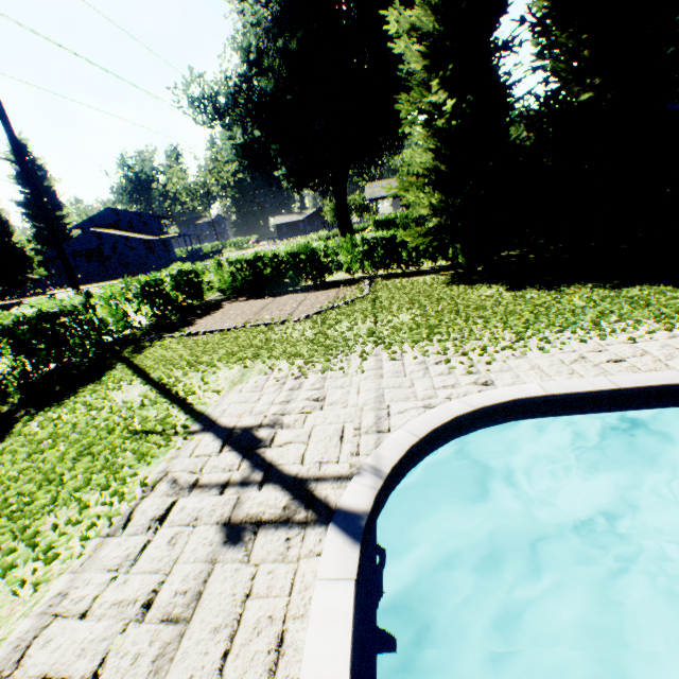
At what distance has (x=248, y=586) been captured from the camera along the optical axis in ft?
8.72

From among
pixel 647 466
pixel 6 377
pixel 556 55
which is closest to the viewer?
pixel 647 466

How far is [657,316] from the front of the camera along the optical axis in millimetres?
5961

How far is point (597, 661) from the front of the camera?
409 centimetres

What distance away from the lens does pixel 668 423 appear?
14.5 feet

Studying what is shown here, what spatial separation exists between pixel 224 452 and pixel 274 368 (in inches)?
101

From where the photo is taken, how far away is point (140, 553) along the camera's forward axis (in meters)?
3.12

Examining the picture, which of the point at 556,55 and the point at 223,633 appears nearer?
the point at 223,633

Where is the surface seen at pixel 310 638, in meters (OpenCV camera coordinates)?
(-0.19, 1.95, 2.22)

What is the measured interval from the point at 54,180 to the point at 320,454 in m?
85.7

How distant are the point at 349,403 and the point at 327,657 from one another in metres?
3.10

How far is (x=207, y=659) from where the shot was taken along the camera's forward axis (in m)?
2.24

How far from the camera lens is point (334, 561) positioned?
8.82 feet

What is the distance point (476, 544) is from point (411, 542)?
5.28 feet

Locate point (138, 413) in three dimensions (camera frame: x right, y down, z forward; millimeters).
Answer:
(-3424, 1256, 5781)

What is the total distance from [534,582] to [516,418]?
263 centimetres

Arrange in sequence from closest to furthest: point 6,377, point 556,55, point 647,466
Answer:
point 647,466 < point 6,377 < point 556,55

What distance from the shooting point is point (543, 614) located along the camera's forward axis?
464 centimetres

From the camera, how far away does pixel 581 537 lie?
518cm

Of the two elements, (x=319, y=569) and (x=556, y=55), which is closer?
(x=319, y=569)

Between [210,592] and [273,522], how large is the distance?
2.33 feet

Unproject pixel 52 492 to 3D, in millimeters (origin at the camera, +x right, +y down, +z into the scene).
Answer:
(-3487, 1863, 4125)
